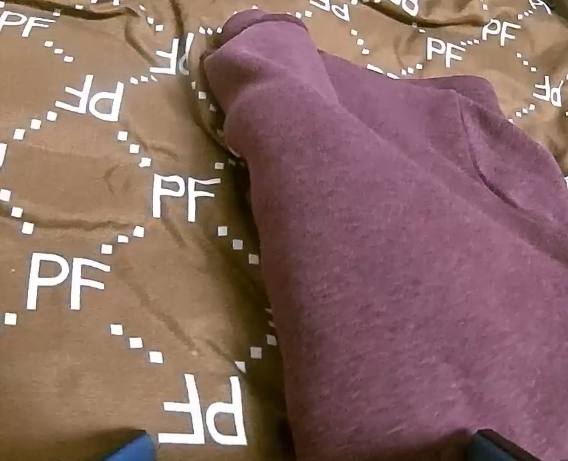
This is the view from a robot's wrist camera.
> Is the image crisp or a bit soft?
A bit soft
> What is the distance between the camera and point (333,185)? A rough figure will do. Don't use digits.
Eighteen centimetres
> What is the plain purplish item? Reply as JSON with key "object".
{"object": "folded garment"}
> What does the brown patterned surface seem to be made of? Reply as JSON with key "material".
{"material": "fabric"}
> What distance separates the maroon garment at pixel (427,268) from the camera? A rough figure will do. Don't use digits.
Sixteen centimetres
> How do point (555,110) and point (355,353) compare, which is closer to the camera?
Point (355,353)
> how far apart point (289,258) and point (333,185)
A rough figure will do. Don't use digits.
Three centimetres
